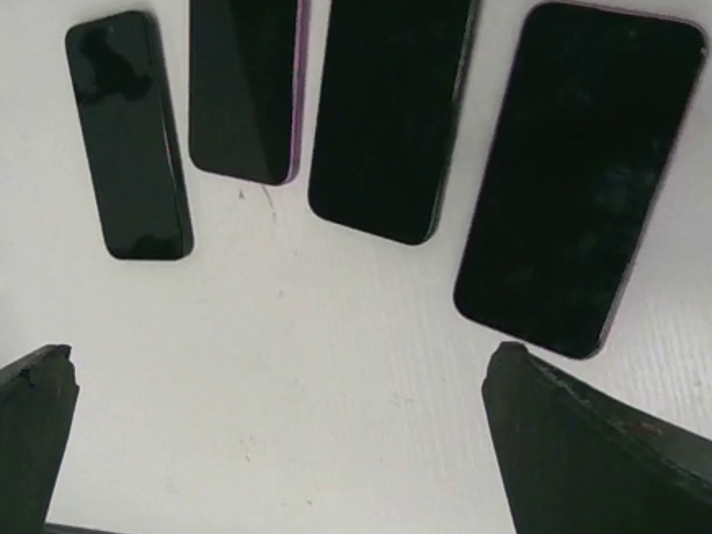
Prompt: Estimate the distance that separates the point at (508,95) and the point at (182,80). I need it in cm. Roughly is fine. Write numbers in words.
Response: Nineteen centimetres

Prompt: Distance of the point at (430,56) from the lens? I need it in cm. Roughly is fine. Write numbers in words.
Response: Thirty-two centimetres

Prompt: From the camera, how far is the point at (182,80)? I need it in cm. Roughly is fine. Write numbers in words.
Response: Forty centimetres

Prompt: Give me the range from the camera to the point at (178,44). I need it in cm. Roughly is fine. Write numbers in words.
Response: Thirty-nine centimetres

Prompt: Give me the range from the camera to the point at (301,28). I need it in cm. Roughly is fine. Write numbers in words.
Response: Thirty-five centimetres

